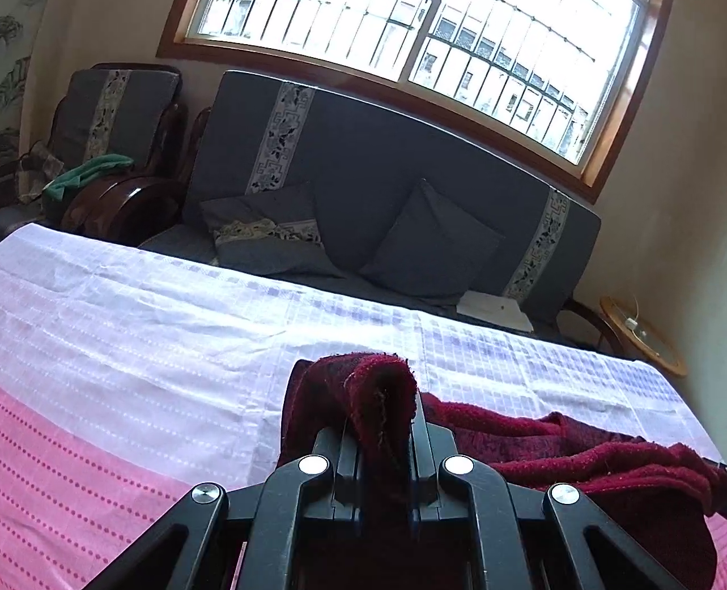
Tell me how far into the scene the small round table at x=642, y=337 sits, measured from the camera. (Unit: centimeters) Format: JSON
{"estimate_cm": 109.4}
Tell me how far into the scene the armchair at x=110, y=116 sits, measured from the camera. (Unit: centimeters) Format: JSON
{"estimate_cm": 88.4}
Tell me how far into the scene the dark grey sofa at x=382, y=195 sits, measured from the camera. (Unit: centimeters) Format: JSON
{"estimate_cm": 110.8}
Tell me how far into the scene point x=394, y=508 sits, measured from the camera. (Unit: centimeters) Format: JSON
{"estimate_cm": 9.1}
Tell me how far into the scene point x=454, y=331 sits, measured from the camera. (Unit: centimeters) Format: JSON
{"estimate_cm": 46.1}
